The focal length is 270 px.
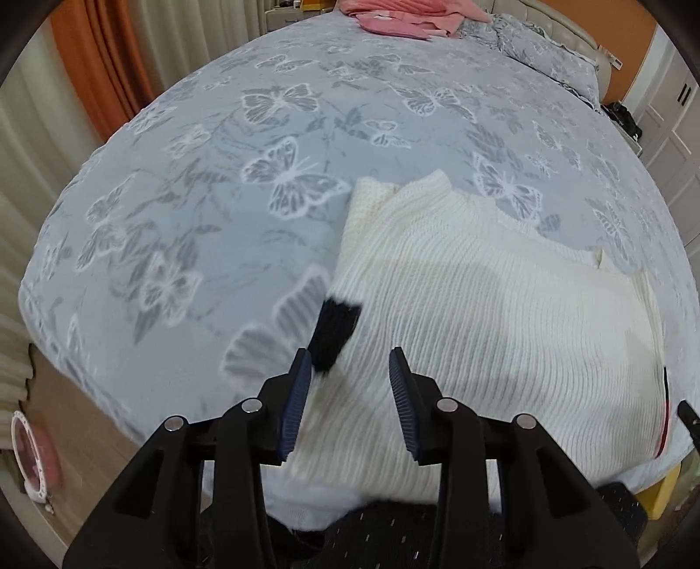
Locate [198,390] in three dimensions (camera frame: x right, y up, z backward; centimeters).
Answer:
(-11.2, -7.9, -16.7)

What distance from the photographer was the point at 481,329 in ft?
0.536

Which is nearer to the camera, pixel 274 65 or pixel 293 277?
pixel 293 277

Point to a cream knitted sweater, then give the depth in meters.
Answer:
(481, 306), 0.170 meters

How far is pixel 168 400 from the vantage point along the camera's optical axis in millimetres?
161

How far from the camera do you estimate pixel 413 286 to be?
172 mm

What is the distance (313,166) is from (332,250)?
10.6 centimetres

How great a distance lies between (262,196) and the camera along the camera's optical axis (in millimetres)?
242

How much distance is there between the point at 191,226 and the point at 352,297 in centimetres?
17.8

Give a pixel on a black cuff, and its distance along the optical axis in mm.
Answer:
(334, 333), 150 mm

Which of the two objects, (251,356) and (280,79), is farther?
(280,79)

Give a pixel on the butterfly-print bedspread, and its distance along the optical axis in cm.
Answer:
[197,219], 22.7 cm

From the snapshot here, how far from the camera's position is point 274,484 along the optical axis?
148 millimetres

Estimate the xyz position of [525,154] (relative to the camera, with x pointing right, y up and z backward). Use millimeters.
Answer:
(282, 208, -326)

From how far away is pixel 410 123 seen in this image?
318 mm

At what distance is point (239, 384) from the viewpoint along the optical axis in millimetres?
173

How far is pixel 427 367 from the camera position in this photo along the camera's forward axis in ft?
0.506

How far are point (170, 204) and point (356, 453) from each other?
0.942ft

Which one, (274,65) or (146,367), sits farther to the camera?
(274,65)

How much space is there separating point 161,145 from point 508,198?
470 mm
